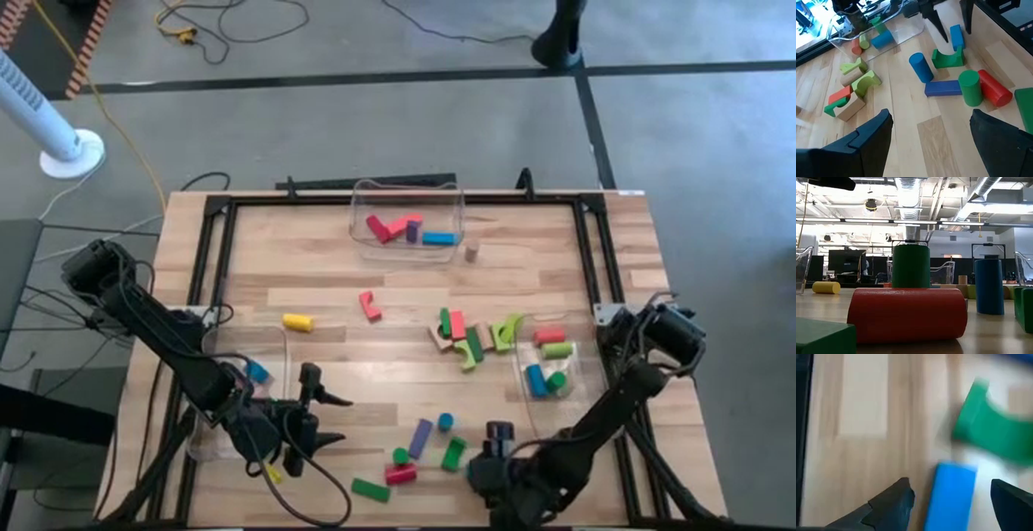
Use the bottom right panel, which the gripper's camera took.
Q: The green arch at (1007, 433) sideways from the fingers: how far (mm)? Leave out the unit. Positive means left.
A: -36
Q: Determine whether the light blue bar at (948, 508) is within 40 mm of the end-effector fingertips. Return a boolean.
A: True
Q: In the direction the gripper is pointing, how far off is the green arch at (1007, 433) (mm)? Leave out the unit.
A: 27
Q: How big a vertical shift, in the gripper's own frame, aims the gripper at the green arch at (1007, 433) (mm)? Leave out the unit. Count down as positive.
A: -22
